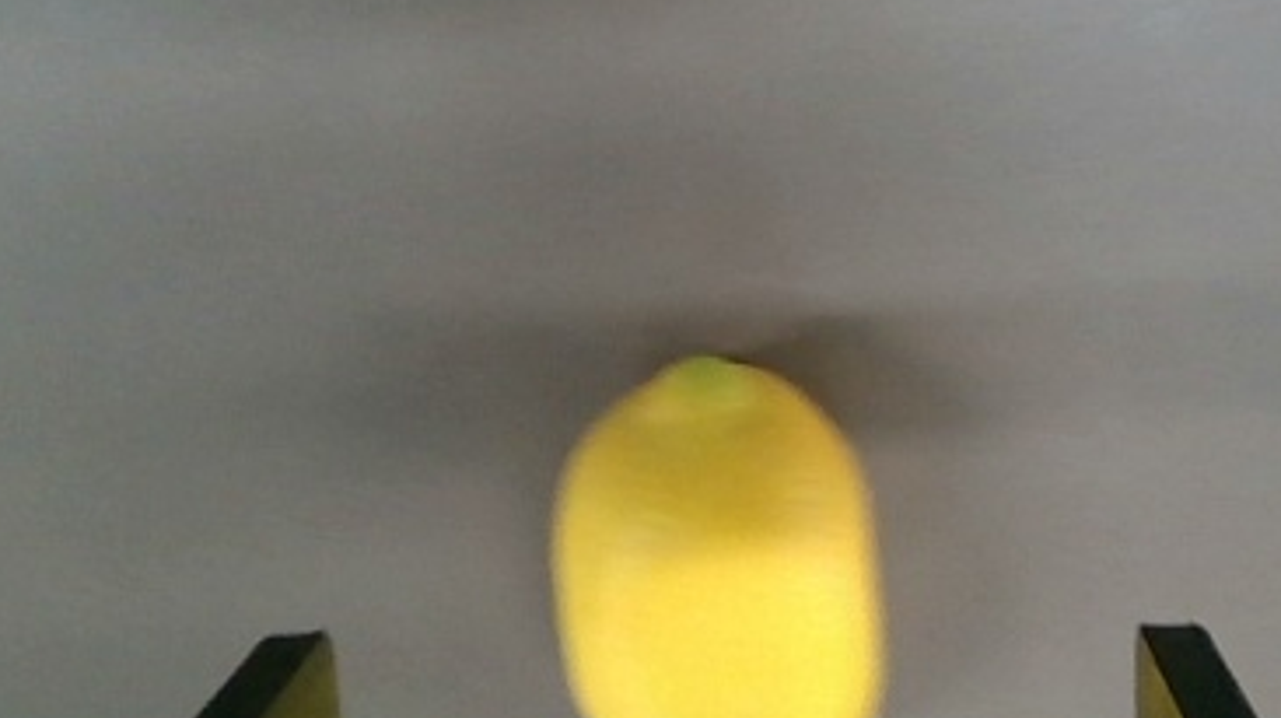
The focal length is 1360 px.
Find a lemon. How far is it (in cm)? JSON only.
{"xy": [719, 593], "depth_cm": 23.3}
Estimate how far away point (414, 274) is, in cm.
27.9
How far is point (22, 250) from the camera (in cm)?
27.9
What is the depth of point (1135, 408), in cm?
28.2
